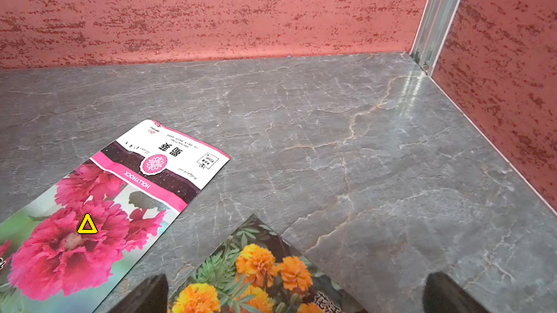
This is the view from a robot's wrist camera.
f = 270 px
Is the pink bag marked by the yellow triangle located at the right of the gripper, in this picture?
no
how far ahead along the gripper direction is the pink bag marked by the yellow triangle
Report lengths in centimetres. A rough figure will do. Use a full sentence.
To be level with the pink bag marked by the yellow triangle, the gripper must still advance 10 cm.
